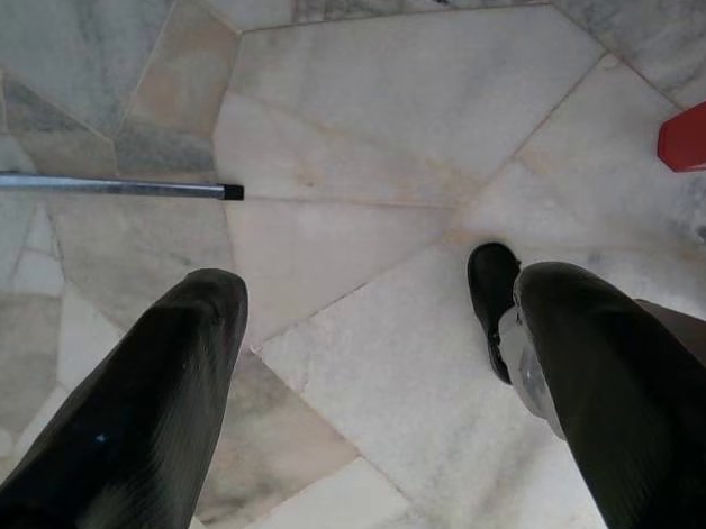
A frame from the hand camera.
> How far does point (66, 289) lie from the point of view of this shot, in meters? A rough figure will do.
0.77 meters
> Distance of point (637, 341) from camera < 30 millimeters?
no
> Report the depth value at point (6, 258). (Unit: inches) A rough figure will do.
31 inches
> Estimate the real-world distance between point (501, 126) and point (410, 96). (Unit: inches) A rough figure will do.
5 inches
